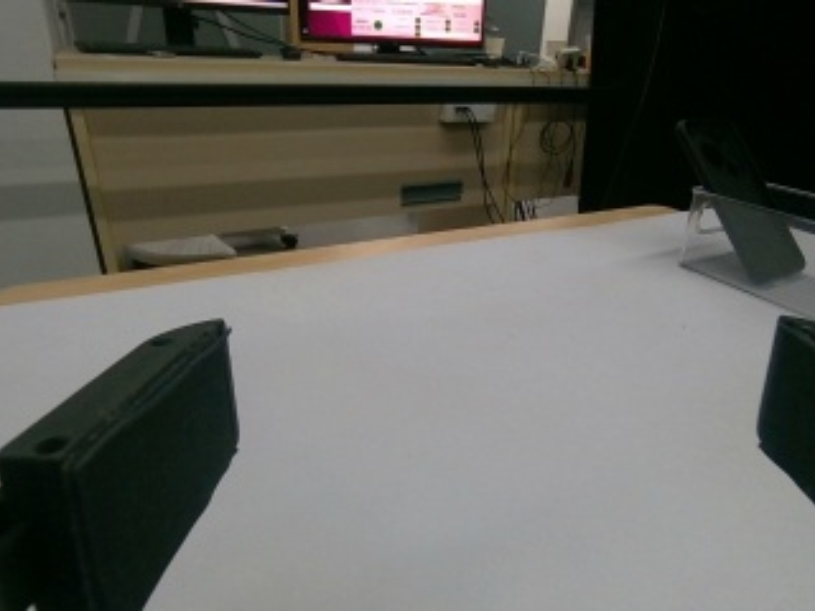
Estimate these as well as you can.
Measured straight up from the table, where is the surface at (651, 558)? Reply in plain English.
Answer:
Its height is 0.0 inches.
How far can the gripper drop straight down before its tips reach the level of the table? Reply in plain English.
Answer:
The tips are 4.9 inches up.
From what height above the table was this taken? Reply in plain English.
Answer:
The camera is at 7.1 inches.
